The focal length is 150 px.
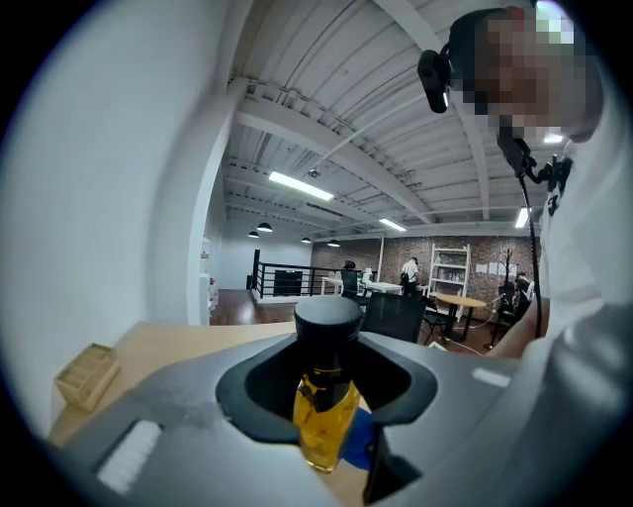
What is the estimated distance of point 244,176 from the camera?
2.791m

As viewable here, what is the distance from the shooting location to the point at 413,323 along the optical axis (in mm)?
989

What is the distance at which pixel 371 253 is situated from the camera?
5380 millimetres

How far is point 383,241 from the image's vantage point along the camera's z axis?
5088mm

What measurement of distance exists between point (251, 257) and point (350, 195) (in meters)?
3.495

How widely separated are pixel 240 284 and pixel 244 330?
4200 millimetres

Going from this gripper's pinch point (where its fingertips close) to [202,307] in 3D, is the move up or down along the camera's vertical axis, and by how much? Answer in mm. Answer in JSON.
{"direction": "down", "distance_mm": 549}

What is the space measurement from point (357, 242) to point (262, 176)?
3999 millimetres

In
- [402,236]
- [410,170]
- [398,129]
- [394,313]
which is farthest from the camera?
[402,236]

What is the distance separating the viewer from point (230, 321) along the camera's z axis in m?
2.101

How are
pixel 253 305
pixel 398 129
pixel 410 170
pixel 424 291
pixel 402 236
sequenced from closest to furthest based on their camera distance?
pixel 398 129 < pixel 410 170 < pixel 253 305 < pixel 424 291 < pixel 402 236

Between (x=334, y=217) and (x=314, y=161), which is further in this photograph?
(x=334, y=217)

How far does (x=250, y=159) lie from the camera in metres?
2.403

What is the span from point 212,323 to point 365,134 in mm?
3491

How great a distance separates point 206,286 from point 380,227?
5179mm

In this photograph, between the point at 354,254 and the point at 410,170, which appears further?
the point at 354,254

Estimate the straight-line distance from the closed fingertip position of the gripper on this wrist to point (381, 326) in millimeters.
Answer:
1244

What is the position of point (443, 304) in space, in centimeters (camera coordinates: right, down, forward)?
(314.6, 123.9, 305.6)

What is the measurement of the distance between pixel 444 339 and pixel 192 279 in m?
3.663

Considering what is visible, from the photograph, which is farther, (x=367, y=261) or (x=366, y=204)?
(x=367, y=261)

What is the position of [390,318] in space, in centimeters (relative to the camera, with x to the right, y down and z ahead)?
(57.9, 51.4, 110.9)

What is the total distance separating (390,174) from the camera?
2.295 metres

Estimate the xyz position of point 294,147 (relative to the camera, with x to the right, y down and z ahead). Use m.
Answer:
(-0.400, -1.725, 2.052)

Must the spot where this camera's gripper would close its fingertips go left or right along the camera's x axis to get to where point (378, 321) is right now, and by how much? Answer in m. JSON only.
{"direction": "right", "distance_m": 0.486}

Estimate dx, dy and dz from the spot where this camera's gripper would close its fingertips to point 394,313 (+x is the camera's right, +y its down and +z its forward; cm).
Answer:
(60.4, 42.1, 100.0)

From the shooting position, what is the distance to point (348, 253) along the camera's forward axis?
5.596 metres

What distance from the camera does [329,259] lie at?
5.306 metres
